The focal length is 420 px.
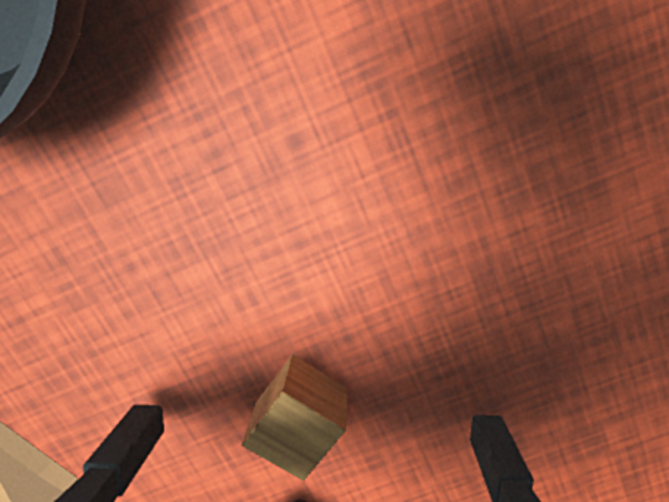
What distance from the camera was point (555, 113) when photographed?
0.116 m

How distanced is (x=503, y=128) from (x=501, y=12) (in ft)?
0.097

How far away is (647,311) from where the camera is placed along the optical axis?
0.129 meters

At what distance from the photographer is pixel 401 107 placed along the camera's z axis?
11.8 centimetres

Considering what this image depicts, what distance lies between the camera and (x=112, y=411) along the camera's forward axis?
147 mm

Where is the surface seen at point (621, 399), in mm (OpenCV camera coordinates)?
(98, 51, 138)

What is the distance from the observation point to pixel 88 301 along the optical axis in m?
0.137

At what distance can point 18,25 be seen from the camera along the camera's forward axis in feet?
0.372

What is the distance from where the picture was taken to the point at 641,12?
0.355ft

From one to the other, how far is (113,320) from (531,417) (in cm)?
14.2

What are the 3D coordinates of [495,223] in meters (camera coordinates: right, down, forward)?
(0.049, -0.008, 0.125)

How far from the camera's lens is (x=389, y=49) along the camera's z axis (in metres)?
0.114
